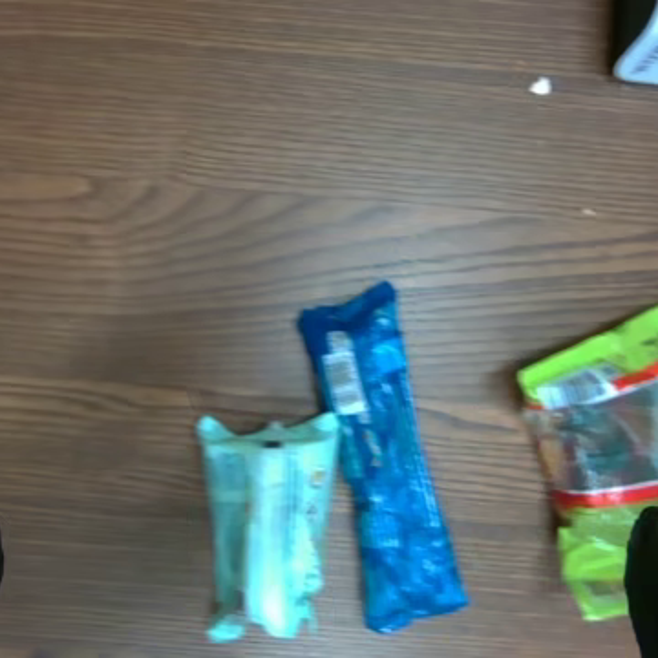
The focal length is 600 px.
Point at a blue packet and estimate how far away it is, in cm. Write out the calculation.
Location: (415, 591)
Opposite edges: (345, 304), (418, 617)
Apparent size = sqrt((418 - 345)^2 + (617 - 304)^2) = 321 px
True size ≈ 18.7 cm
Distance from the camera = focal length * true size / apparent size = 600 * 18.7 / 321 = 35.0 cm
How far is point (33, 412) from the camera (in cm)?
35.6
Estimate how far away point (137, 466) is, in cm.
35.8
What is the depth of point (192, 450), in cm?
36.0
